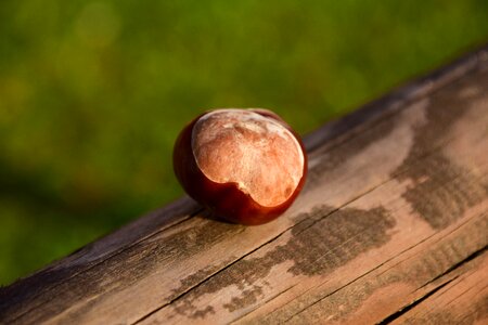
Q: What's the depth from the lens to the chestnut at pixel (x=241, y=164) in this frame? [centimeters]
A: It's about 25.2 cm away.
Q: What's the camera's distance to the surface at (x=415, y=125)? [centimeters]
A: The depth is 29.5 cm.
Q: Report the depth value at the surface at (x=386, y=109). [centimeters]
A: Roughly 30.0 cm from the viewpoint.
